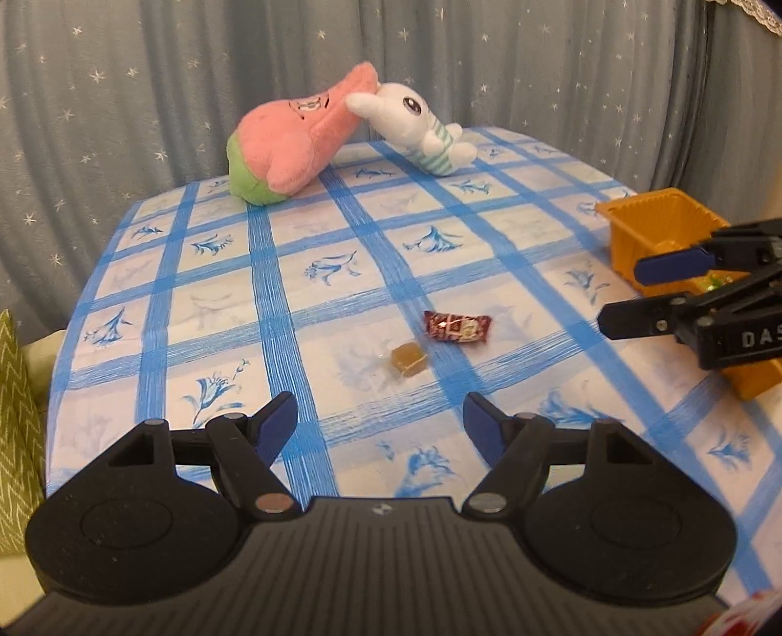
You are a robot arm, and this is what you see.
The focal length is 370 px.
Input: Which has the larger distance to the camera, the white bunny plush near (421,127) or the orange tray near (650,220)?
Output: white bunny plush
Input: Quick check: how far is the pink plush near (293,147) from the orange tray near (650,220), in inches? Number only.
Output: 17.5
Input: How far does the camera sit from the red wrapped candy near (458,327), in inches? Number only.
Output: 10.7
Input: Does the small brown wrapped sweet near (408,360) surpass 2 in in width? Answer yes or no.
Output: no
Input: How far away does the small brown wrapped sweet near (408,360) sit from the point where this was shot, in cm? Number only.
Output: 25.7
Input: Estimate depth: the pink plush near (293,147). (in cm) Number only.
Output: 39.9
